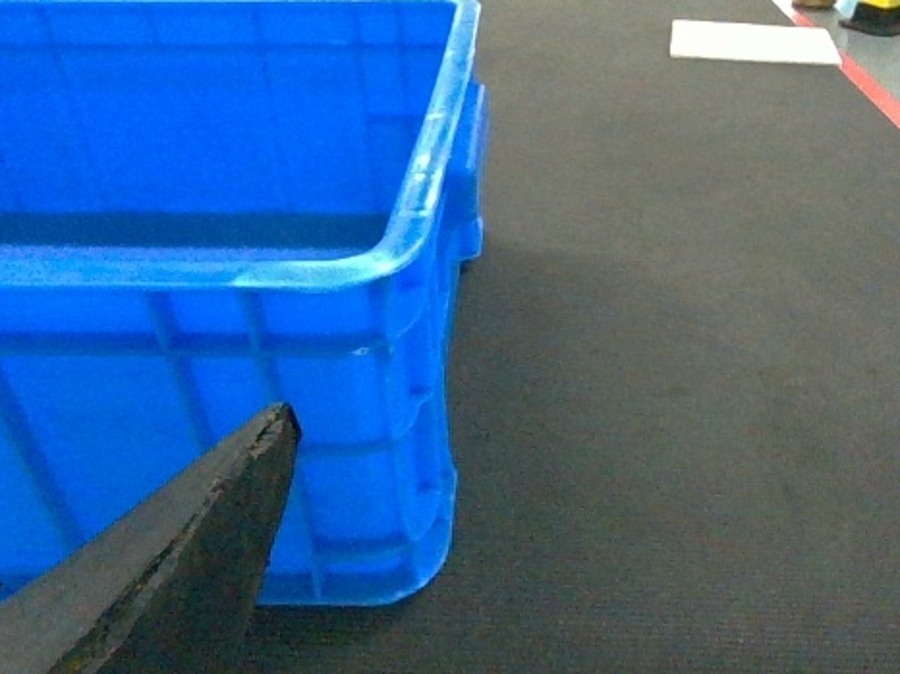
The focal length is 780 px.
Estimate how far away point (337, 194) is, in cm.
55.8
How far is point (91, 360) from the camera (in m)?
0.248
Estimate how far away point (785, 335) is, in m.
0.485
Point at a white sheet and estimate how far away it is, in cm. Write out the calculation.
Location: (756, 43)
Edge pixels: (670, 38), (834, 48)
Span in pixels = sqrt((834 - 670)**2 + (48 - 38)**2) = 164 px
Real span ~ 21.5 cm
Depth = focal length * real span / span in pixels = 780 * 21.5 / 164 = 102.3 cm
